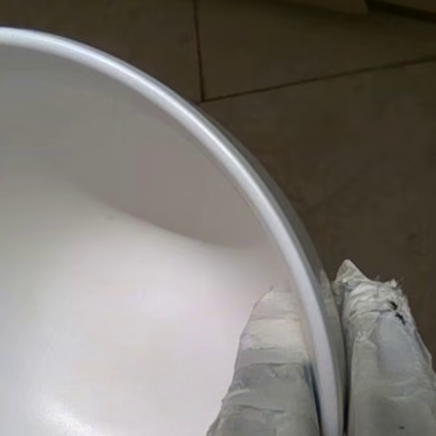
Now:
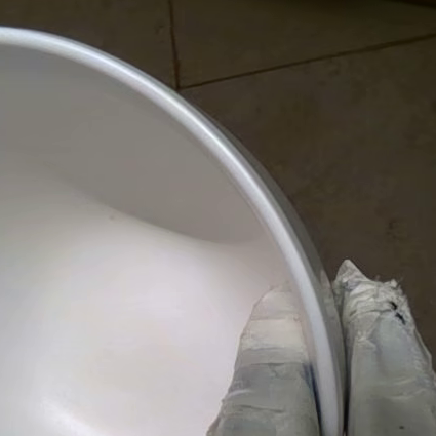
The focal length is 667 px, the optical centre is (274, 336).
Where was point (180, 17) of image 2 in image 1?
[205, 32]
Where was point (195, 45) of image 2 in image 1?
[220, 59]
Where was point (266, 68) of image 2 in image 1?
[289, 82]
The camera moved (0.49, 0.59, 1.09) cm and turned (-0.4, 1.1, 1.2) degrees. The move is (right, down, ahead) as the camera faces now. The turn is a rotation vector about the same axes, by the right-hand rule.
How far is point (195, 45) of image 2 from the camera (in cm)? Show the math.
Same point in image 1: (220, 59)
Lens distortion: small
Corrected for the turn = (220, 59) rotated by (0.4, -1.1, -1.2) degrees = (201, 54)
Disparity in y = 54 - 45 = 9 px, too small to triangulate
Depth by eye ≈ 70.2 cm
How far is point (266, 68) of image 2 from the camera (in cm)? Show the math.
Same point in image 1: (289, 82)
Lens distortion: small
Corrected for the turn = (289, 82) rotated by (0.4, -1.1, -1.2) degrees = (271, 77)
Disparity in y = 77 - 68 = 9 px, too small to triangulate
Depth by eye ≈ 68.1 cm
